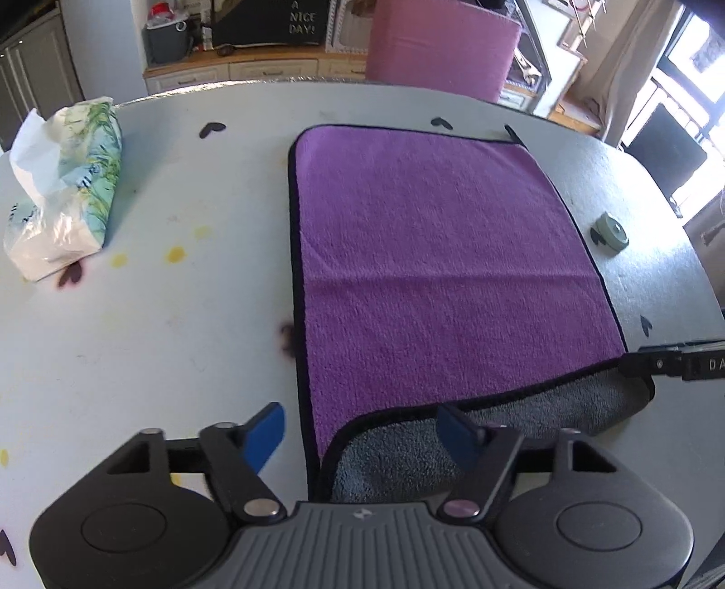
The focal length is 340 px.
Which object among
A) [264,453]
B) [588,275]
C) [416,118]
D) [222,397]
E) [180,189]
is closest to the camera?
[264,453]

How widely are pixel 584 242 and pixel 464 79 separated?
159.8 cm

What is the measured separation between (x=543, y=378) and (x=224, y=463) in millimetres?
221

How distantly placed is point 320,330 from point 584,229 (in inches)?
12.36

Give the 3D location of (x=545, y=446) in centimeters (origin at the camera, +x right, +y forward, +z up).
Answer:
(5.2, 8.2, -3.3)

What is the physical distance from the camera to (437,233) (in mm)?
253

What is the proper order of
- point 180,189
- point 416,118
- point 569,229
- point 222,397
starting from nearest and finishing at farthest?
1. point 222,397
2. point 180,189
3. point 569,229
4. point 416,118

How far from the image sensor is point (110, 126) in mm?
197

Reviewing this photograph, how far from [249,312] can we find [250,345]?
0.022 meters

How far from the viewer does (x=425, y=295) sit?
0.751 feet

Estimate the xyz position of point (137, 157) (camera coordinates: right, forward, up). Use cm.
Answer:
(-22.1, 24.8, 17.1)

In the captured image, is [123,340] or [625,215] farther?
[625,215]

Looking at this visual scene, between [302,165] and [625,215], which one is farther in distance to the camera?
[625,215]

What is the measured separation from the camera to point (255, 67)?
4.311 feet

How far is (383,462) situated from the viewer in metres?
0.165

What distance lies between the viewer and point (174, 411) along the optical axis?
0.175m

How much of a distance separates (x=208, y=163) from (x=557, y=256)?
330 millimetres

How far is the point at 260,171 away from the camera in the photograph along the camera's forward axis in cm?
25.8

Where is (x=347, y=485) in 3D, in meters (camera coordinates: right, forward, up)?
(-0.007, 0.155, -0.077)

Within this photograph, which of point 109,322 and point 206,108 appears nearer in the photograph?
point 109,322

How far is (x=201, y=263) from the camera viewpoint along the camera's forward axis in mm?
216

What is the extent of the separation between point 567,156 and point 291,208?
0.400m

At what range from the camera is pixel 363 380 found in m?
0.199
